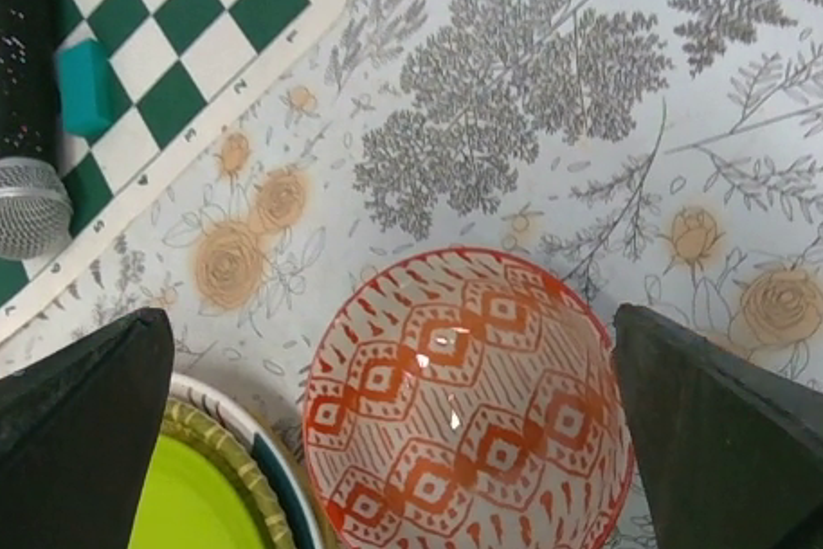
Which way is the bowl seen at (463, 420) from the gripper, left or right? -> Hmm, right.
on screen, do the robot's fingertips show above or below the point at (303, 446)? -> In the 2D image, the robot's fingertips are above the point at (303, 446).
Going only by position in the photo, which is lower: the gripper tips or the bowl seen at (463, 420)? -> The bowl seen at (463, 420) is lower in the photo.
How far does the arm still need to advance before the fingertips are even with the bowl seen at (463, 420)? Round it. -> 6 centimetres forward.
